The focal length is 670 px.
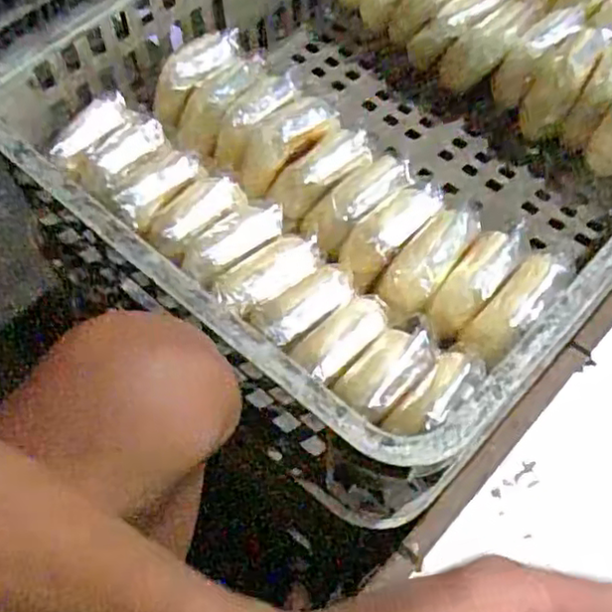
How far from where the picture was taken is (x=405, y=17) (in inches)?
26.99

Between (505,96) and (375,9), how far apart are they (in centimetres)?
17.3

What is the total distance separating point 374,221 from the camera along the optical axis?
0.499 meters

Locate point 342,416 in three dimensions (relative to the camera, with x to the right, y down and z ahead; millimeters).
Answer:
(19, 61, 359)

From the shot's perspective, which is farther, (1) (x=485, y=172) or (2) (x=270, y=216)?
(1) (x=485, y=172)

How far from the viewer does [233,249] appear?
1.605 feet

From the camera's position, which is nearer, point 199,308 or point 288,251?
point 199,308

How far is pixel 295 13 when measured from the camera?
70.8cm

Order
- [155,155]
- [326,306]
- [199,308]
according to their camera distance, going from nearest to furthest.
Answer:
[199,308], [326,306], [155,155]

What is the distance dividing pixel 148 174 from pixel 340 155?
14.8cm

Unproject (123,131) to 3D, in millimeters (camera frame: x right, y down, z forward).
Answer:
(-147, -137, 558)

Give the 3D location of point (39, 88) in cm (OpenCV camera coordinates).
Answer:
(-20.9, -16.7, 54.7)

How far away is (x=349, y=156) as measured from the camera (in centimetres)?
53.7

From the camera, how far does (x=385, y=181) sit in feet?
1.716

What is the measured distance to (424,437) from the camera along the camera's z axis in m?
0.352

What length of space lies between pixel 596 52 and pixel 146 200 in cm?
39.8

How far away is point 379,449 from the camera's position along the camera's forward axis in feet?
1.144

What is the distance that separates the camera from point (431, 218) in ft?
1.633

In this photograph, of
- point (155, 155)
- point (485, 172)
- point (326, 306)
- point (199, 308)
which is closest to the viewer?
point (199, 308)

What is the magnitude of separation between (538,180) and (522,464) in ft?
0.906

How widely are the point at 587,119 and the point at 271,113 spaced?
273mm

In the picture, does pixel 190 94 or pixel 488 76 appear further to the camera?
pixel 488 76

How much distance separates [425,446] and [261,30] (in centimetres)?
50.9
